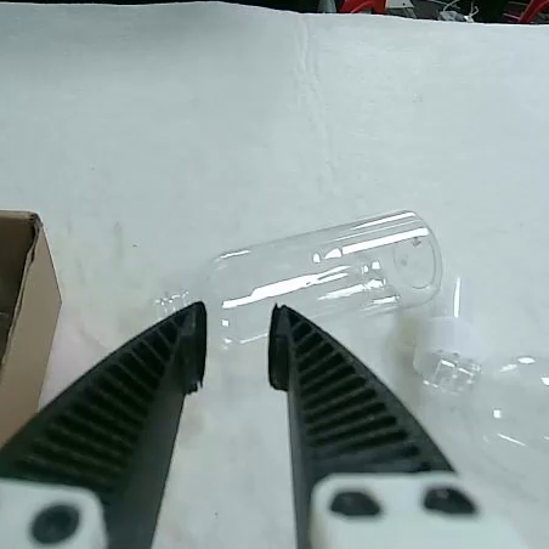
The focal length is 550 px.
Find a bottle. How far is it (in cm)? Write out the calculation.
Pixel: (372, 264)
Opposite edges: (158, 314), (439, 250)
Size in pixels = sqrt((439 - 158)**2 + (314 - 250)**2) = 288 px
True size ~ 13.4 cm
Distance from the camera = focal length * true size / size in pixels = 550 * 13.4 / 288 = 25.6 cm
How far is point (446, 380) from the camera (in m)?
0.219
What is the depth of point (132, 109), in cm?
31.4
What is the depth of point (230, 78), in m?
0.338
